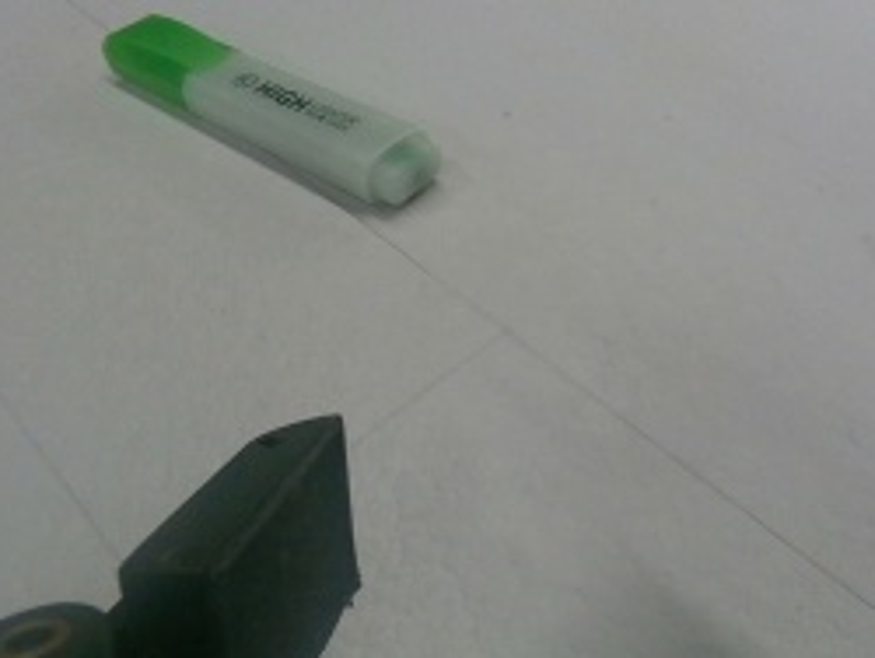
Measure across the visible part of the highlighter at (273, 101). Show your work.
Physical span ≈ 2.2 cm
Opposite edges: (255, 143), (286, 73)
Apparent span = sqrt((286 - 255)^2 + (143 - 73)^2) = 77 px
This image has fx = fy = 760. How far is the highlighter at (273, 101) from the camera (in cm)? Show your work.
Distance = focal length * physical span / apparent span = 760 * 2.2 / 77 = 21.7 cm
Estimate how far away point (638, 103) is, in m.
0.233
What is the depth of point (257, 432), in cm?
16.3
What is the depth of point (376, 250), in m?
0.195
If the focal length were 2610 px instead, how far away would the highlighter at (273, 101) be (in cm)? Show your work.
Distance = focal length * physical span / apparent span = 2610 * 2.2 / 77 = 74.6 cm
